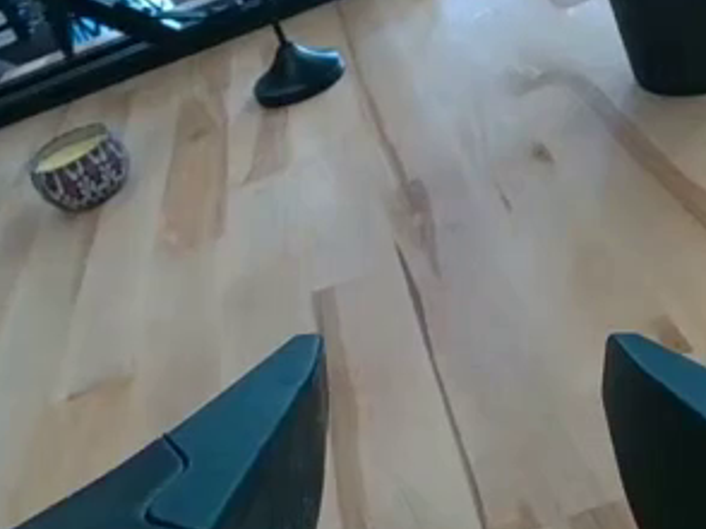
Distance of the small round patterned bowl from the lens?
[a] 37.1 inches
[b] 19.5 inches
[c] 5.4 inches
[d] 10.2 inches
[b] 19.5 inches
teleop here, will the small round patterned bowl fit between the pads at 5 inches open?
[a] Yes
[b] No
[a] Yes
